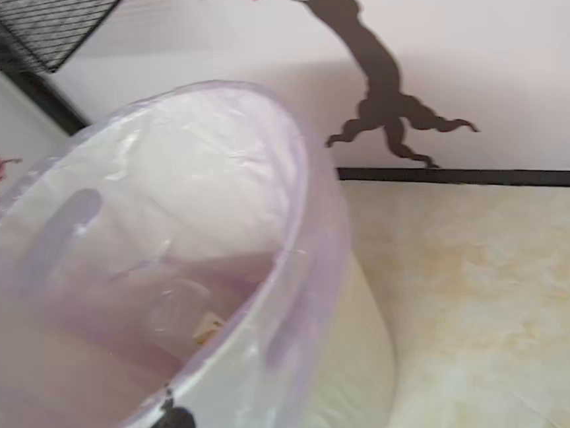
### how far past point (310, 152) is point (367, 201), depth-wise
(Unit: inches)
approximately 13.4 inches

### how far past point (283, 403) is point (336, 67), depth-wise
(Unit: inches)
approximately 12.9 inches

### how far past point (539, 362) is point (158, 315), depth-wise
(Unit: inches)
approximately 3.2 inches

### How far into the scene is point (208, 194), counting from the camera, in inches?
approximately 18.8 inches

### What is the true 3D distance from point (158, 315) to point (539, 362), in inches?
approximately 15.4 inches

